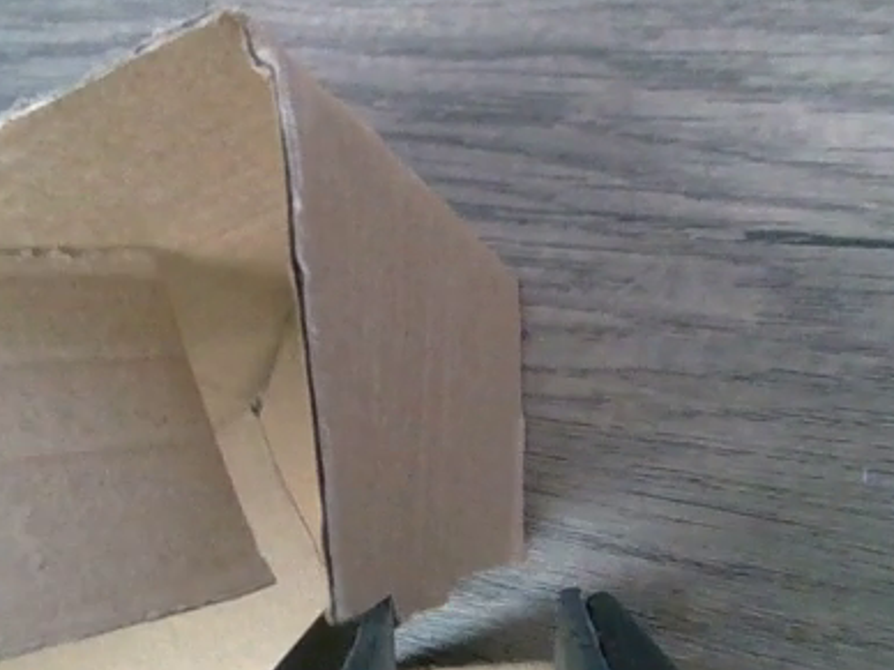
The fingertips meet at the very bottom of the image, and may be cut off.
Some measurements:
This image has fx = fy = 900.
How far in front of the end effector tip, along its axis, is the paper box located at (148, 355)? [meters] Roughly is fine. 0.03
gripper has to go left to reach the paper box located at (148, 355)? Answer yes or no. yes
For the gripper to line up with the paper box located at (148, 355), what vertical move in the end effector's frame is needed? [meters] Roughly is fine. up: 0.02
